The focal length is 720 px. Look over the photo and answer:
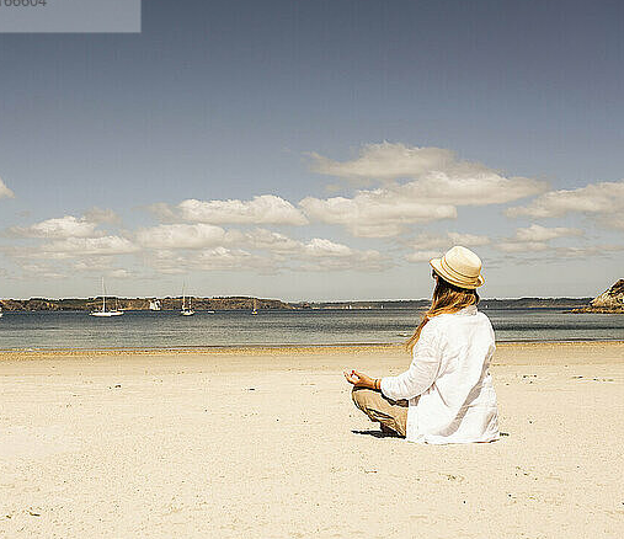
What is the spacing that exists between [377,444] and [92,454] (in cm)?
280

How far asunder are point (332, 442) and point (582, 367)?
13.7 metres

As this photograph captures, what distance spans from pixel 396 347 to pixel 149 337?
26517 mm

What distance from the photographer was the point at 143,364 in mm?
23044

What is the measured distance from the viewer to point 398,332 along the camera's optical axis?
59.9 m

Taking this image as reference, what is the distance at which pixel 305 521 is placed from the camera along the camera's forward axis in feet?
16.0

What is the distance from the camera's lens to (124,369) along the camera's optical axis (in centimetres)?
2063

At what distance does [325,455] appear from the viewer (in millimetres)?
6848

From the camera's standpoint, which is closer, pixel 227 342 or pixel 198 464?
pixel 198 464

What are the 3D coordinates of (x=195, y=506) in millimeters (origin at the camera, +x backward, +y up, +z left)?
(-5267, -1726, 850)

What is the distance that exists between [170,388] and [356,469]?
8.54 metres

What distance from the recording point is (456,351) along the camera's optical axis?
21.1ft

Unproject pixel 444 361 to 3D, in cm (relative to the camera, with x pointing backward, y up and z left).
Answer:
(-646, -83, -120)

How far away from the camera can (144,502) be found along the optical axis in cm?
537

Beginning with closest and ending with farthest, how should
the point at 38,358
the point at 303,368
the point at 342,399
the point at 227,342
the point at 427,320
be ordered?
the point at 427,320
the point at 342,399
the point at 303,368
the point at 38,358
the point at 227,342

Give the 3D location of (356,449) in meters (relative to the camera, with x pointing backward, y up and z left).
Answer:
(-7.05, -1.77, -0.43)

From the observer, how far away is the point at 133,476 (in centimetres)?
616

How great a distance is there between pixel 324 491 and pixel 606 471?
2.49m

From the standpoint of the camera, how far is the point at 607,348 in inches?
1244

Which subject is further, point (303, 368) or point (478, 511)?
point (303, 368)

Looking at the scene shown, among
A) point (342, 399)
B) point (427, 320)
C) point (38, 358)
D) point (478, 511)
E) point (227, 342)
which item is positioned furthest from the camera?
point (227, 342)

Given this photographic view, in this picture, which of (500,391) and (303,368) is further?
(303,368)

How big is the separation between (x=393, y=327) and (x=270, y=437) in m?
67.6
